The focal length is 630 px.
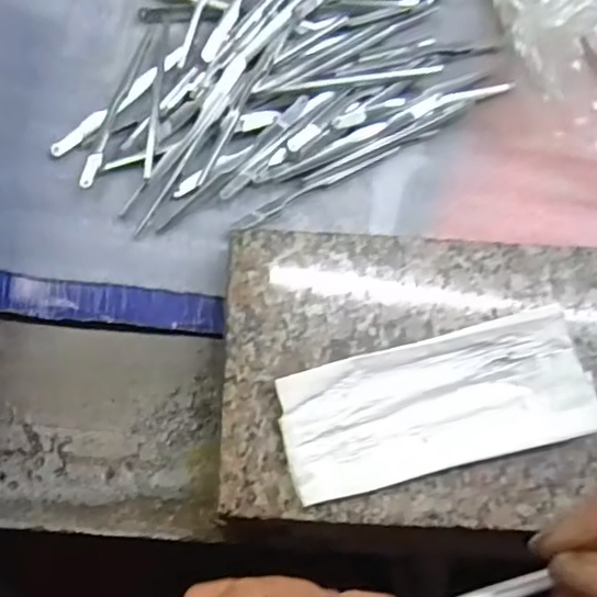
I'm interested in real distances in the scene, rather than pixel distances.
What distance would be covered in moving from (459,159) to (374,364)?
140 mm

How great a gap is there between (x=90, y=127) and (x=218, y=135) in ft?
0.223

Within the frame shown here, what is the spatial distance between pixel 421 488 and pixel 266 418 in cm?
7.3

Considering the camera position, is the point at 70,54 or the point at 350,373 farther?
the point at 70,54

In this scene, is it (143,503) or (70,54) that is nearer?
(143,503)

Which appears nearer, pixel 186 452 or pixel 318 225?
pixel 186 452

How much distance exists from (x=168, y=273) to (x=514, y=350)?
165 mm

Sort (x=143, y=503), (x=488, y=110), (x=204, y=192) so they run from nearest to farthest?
(x=143, y=503)
(x=204, y=192)
(x=488, y=110)

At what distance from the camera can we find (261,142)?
0.343m

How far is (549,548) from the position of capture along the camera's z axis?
208 mm

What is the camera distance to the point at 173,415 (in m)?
0.294

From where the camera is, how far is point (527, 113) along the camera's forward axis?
0.373 meters

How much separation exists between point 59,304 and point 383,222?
17.2cm

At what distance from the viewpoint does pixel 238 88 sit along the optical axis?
347 mm

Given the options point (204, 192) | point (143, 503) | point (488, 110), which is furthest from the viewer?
point (488, 110)

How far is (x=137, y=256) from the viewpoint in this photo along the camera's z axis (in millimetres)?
319

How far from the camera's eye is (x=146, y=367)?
299 millimetres

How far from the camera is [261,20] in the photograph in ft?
1.193

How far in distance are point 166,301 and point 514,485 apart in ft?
0.591

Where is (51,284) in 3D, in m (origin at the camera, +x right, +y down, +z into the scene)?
(-0.127, -0.006, 0.304)

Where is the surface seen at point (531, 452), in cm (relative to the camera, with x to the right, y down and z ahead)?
(9.8, 7.0, 28.8)

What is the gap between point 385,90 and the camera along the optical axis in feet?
1.222

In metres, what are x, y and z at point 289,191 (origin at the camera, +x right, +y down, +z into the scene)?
(-0.009, -0.053, 0.344)
